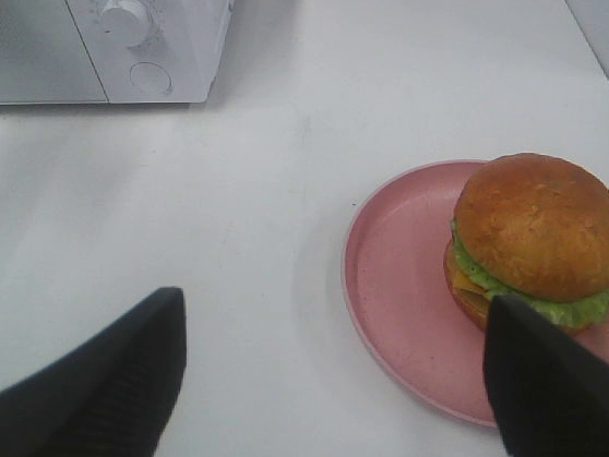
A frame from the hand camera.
how much to nudge the hand left or right for the pink plate at x=395, y=274
Answer in cm.
4.5 right

How much more must the gripper move forward for its fingers to be level with the burger at x=537, y=241? Answer in cm. Digits only.
18.3

How much further along its pointing direction must the tool tip go to reach the level of the pink plate at x=395, y=274? Answer in cm. Digits only.
24.9

